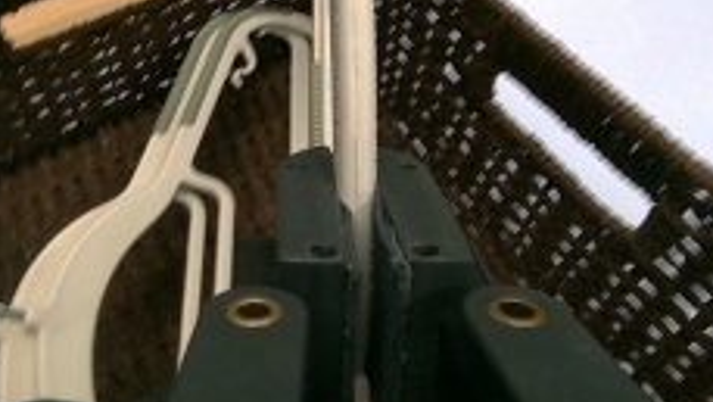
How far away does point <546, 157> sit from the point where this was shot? 28.5 centimetres
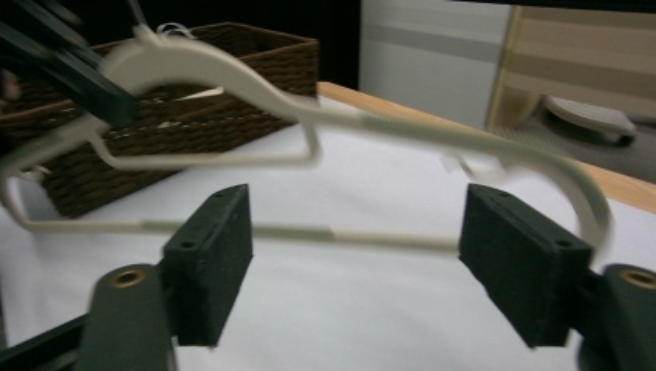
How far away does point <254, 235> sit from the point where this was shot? 32.8 centimetres
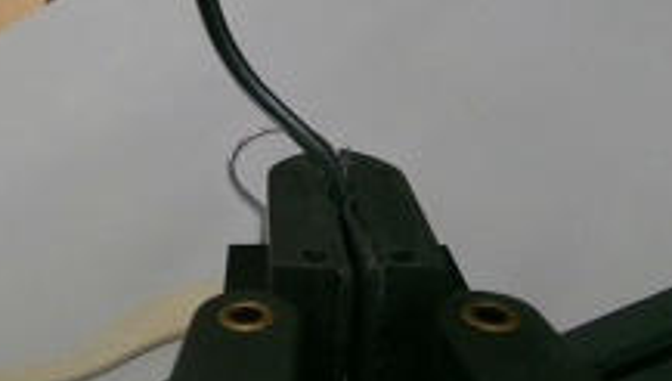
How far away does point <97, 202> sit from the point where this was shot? 27.1 centimetres
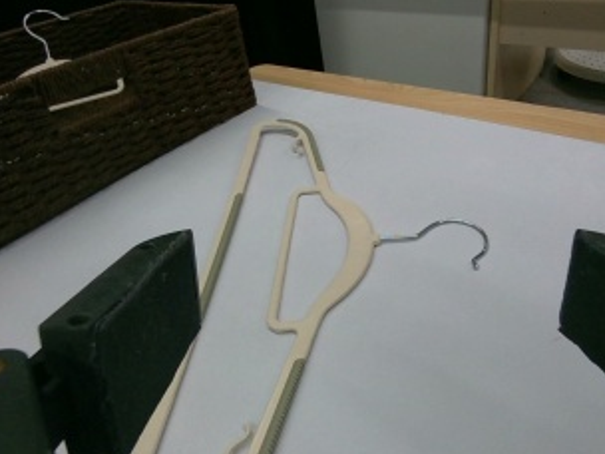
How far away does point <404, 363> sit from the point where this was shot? 23.9 centimetres
